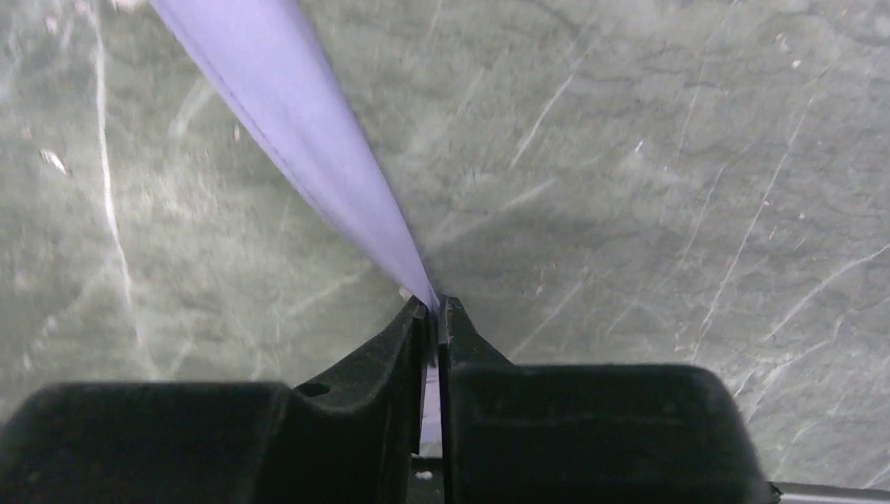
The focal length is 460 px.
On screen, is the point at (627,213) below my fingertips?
no

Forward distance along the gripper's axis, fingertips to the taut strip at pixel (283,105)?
roughly 1.0 inches

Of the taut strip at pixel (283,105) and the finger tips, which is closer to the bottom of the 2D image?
the finger tips

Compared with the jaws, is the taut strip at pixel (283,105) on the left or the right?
left

